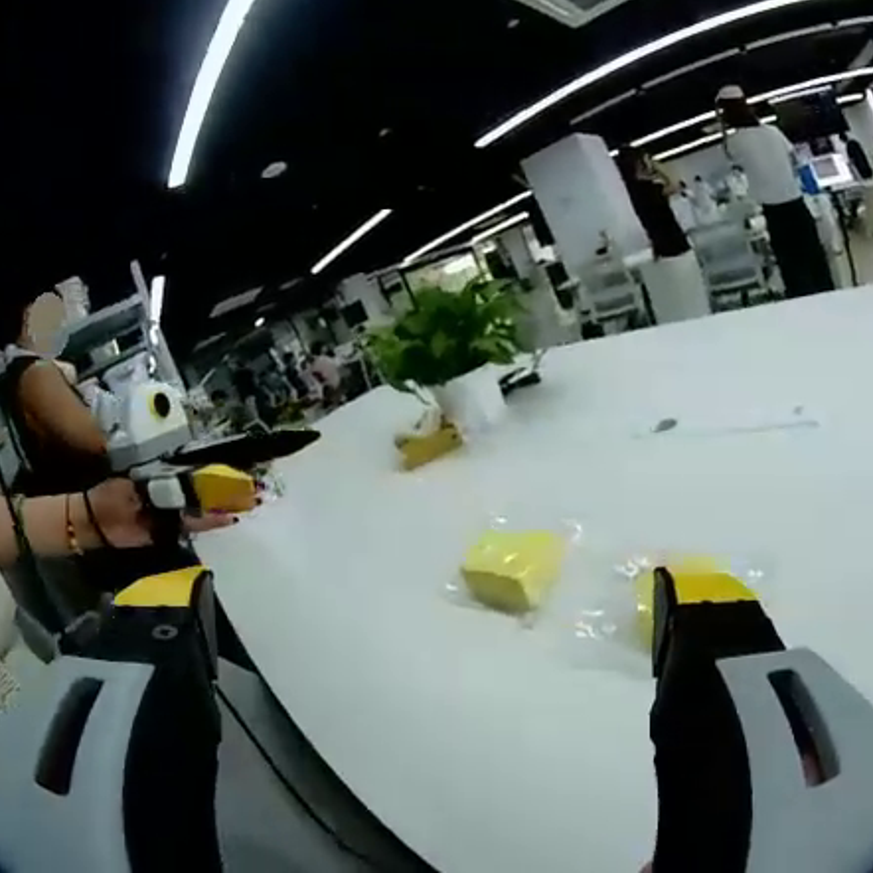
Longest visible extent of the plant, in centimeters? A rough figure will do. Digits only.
34

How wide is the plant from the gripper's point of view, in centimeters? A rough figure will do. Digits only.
19

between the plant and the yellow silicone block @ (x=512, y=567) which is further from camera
plant

